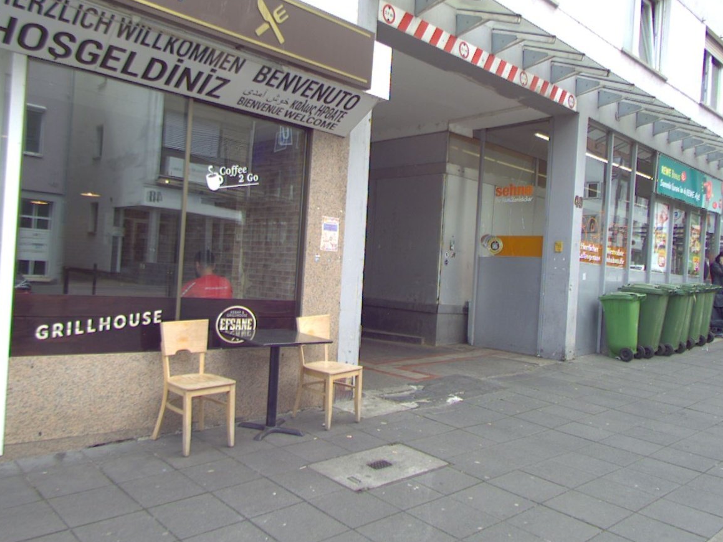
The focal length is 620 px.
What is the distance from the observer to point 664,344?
9911mm

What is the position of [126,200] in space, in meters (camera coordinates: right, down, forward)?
(-3.09, -0.89, 7.91)

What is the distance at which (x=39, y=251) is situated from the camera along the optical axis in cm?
1030

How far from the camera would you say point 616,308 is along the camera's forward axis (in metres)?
9.36

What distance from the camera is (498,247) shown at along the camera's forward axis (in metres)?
9.77

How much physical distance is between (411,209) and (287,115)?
516cm

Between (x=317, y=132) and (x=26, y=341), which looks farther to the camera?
(x=317, y=132)

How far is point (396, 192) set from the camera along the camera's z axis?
10400 millimetres

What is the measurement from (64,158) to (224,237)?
4328mm

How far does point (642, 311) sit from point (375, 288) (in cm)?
408

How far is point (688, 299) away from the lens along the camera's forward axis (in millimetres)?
9962

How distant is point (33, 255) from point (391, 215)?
20.8 feet

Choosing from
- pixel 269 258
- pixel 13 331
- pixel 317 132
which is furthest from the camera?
pixel 269 258

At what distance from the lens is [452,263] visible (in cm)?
1005

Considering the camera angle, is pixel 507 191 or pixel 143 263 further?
pixel 507 191

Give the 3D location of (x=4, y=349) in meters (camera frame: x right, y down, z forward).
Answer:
(-2.24, 0.47, 3.74)

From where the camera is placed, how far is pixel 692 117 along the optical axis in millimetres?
10208

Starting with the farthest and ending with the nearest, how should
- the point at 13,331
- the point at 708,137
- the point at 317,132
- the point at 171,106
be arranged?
the point at 708,137 > the point at 317,132 > the point at 171,106 > the point at 13,331

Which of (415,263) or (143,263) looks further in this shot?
(415,263)

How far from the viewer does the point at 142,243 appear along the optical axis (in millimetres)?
7470

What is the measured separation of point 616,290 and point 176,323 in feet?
23.1

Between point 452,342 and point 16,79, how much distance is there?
289 inches

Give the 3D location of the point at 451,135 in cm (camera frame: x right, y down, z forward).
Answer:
(139, -204, 978)
